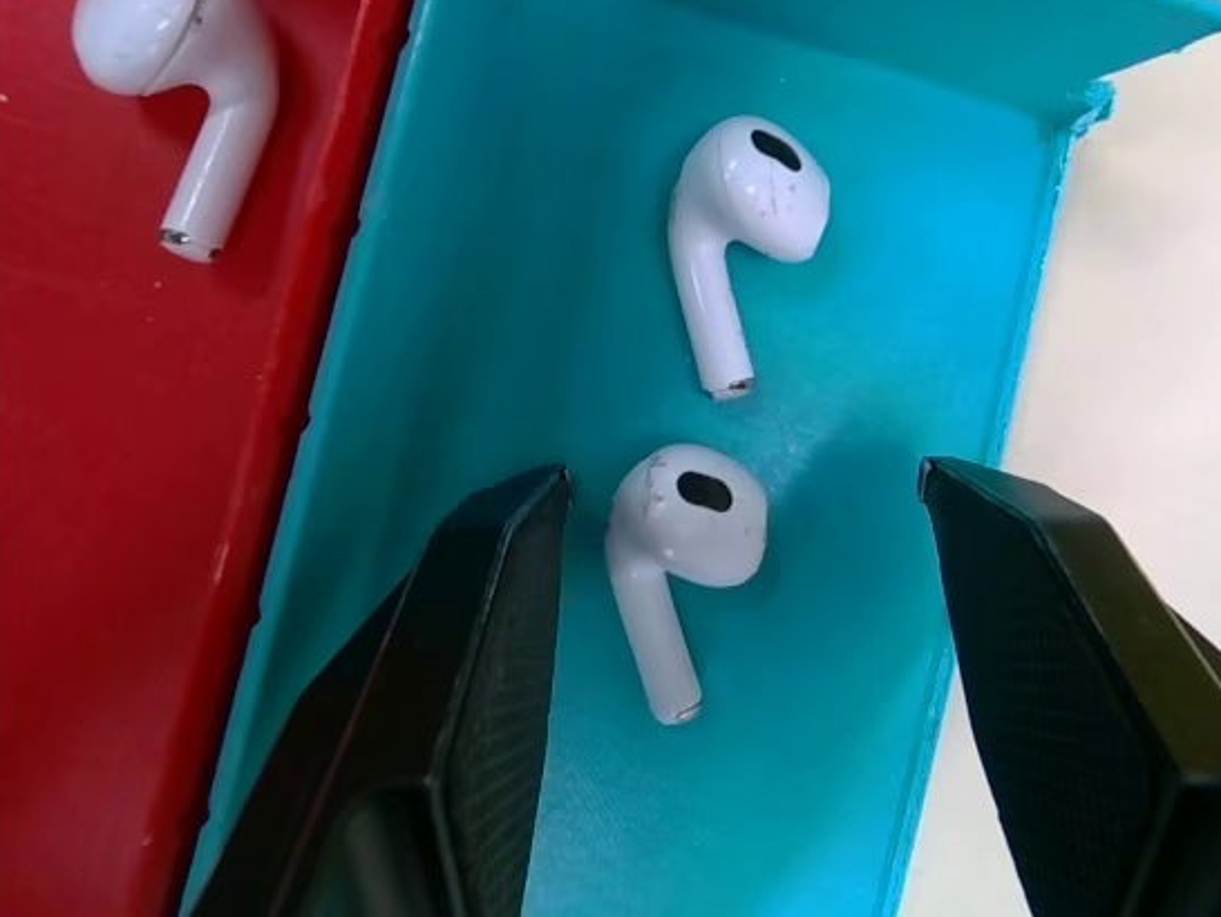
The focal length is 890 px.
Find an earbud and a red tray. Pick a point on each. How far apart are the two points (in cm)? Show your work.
Earbud: pixel (692, 513), depth ≈ 9.1 cm
Red tray: pixel (155, 370), depth ≈ 10.9 cm
Difference in the image plane ≈ 6.9 cm
Depth difference = 10.9 - 9.1 = 1.8 cm
Distance = √(difference in the image plane² + depth difference²) = √(6.9² + 1.8²) = 7.1 cm
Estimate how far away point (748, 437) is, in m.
0.112
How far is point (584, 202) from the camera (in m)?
0.111
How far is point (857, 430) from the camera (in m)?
0.114
